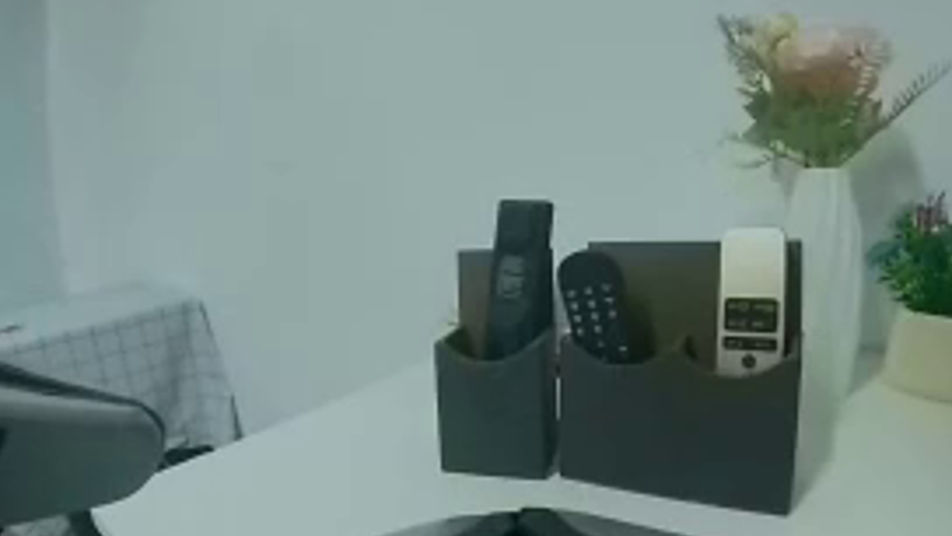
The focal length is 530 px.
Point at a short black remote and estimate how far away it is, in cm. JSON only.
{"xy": [603, 306], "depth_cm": 35.2}
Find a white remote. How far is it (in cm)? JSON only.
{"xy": [750, 299], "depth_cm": 32.3}
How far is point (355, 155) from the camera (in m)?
0.967
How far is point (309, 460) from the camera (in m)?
0.411
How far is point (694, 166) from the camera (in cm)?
63.9
